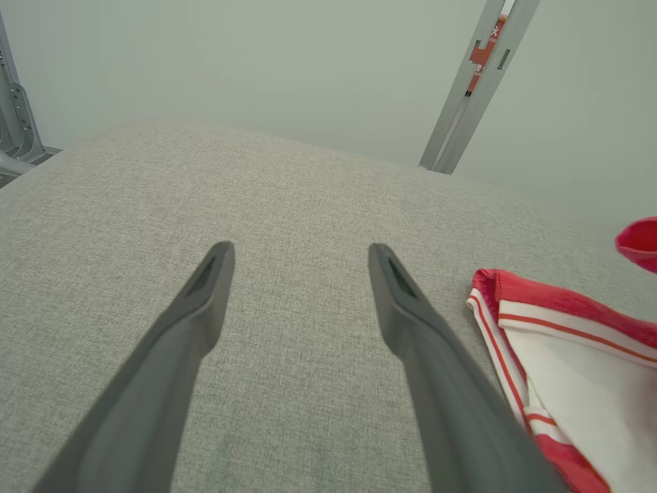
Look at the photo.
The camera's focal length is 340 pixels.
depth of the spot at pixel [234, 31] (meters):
0.62
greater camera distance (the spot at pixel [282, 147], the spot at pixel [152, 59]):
spot at pixel [152, 59]
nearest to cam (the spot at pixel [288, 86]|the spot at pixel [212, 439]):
spot at pixel [212, 439]
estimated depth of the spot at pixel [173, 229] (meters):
0.26
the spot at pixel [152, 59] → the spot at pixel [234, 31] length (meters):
0.20
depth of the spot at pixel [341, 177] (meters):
0.38
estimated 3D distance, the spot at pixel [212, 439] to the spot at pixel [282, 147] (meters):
0.34
